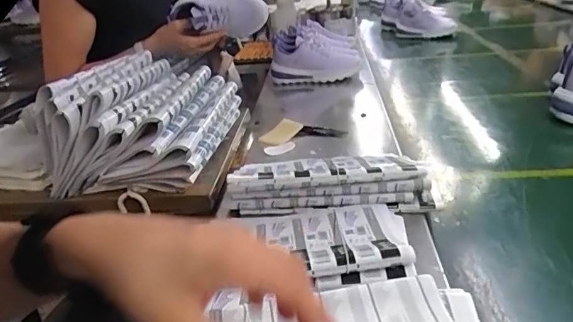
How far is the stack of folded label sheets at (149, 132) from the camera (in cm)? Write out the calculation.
Endpoints: (31, 105), (239, 105)
Physical size ≈ 30.7 cm
Apparent size = 239 - 31 = 208 px
Focal length ≈ 460 px
Depth = focal length · physical size / apparent size = 460 · 30.7 / 208 = 67.9 cm
